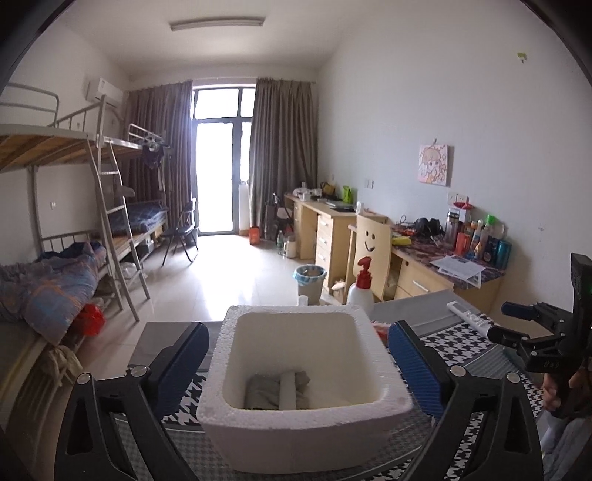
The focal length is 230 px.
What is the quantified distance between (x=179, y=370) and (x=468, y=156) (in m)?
1.638

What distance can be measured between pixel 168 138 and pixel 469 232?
398.5cm

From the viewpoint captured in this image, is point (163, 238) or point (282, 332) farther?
point (163, 238)

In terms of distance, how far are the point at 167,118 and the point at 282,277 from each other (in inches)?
123.87

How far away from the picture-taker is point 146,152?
6.806 feet

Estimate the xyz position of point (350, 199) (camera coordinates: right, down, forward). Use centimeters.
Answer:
(62.5, -69.0, 262.2)

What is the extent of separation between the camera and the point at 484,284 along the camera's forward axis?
74.4 cm

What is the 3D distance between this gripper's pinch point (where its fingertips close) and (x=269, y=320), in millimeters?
159

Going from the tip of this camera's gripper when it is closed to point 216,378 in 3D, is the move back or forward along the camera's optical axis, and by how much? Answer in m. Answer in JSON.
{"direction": "forward", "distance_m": 0.043}

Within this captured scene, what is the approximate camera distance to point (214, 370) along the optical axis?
182 mm

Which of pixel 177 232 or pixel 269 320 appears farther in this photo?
pixel 177 232

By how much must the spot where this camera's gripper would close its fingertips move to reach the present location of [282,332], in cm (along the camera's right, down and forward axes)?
(-1.9, 6.2, 15.3)

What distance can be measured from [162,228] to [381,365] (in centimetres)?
358.7

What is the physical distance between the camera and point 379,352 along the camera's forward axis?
8.45 inches

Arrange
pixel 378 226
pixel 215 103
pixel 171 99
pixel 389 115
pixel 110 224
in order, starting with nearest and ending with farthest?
pixel 378 226 < pixel 389 115 < pixel 110 224 < pixel 171 99 < pixel 215 103

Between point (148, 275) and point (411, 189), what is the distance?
9.342 ft

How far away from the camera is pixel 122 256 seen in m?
1.680

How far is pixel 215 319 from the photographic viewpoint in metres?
1.677

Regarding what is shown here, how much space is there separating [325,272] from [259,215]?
2133 millimetres

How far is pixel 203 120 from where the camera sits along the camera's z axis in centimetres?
307.9

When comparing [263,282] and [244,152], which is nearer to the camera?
[263,282]

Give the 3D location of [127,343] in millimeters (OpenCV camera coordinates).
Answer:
(-1235, 622, 1223)

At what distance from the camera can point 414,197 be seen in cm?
162.7

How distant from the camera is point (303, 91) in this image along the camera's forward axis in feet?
10.387

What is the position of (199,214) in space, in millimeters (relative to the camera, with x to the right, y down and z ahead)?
(-1695, -752, 3628)

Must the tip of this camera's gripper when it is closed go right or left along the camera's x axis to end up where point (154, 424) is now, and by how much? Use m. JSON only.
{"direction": "left", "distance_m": 0.040}

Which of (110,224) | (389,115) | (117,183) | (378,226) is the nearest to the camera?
(378,226)
